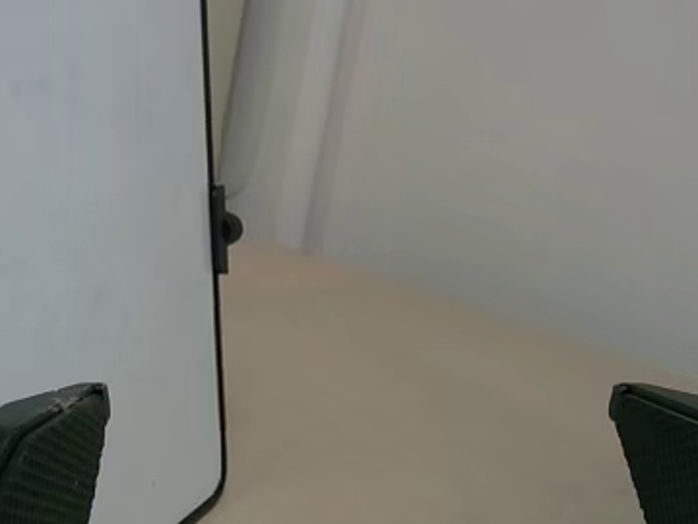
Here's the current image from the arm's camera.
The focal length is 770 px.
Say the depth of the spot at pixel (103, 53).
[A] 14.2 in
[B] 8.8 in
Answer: B
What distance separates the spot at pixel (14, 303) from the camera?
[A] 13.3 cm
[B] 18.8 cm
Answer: B
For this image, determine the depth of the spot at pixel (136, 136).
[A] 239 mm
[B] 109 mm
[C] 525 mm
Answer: A
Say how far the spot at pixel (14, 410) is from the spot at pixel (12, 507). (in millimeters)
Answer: 19 mm
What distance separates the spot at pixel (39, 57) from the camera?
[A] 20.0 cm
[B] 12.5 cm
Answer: A
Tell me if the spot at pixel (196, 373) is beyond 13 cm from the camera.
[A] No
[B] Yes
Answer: B
